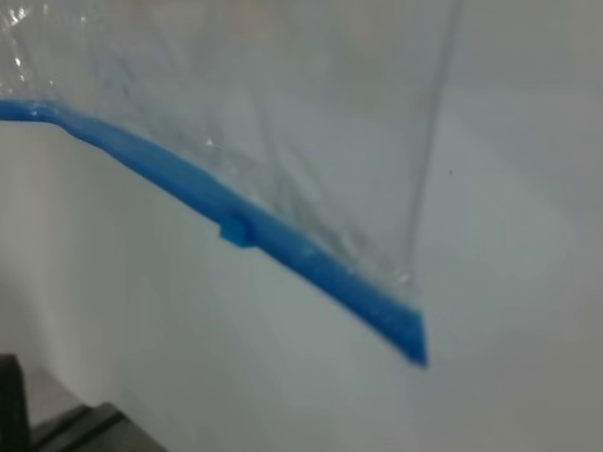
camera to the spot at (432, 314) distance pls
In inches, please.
about 10.1 inches
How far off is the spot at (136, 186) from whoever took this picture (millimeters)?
about 400 millimeters
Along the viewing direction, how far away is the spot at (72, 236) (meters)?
about 0.488 meters
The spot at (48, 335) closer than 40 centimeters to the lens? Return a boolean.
false
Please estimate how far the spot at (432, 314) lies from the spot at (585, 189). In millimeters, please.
about 76 millimeters
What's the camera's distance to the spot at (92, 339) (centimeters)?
about 51.8 centimeters
